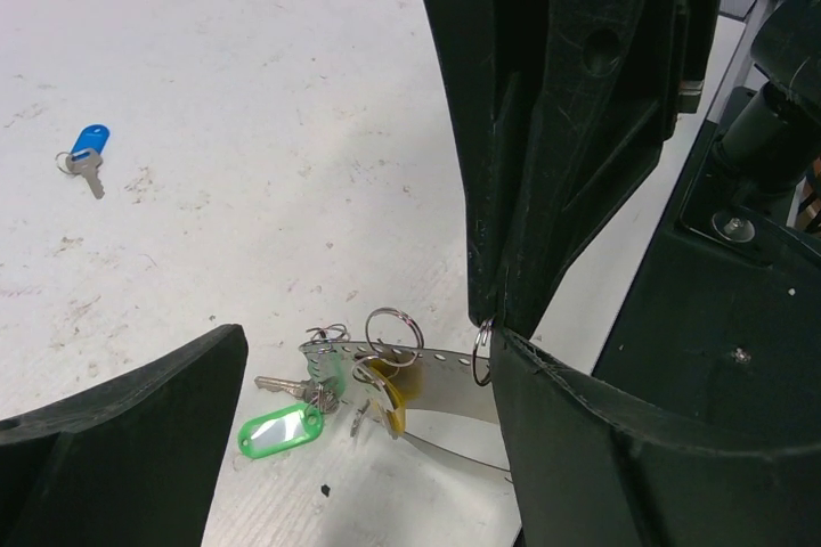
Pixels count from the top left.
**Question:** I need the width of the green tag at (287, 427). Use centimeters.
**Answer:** 2.3cm

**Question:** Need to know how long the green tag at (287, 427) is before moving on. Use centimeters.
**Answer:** 4.9cm

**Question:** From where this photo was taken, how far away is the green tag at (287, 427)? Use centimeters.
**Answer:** 28.4cm

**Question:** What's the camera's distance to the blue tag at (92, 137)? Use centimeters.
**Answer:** 40.2cm

